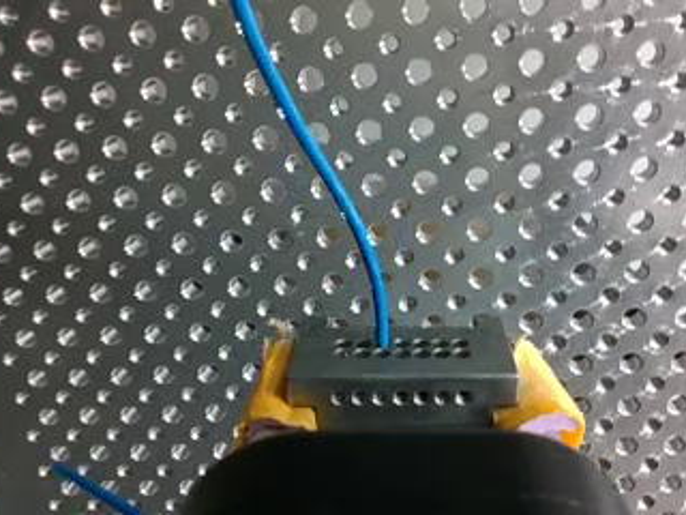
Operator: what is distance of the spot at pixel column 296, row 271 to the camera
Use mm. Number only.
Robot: 266
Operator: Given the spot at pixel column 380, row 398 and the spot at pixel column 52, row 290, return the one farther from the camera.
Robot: spot at pixel column 52, row 290
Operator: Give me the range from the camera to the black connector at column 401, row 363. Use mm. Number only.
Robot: 118
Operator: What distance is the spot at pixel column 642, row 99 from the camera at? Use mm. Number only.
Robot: 225
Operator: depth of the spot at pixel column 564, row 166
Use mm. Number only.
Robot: 236
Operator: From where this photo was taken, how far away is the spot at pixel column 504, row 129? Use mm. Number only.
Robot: 235
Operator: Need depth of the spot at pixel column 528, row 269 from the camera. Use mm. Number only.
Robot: 253
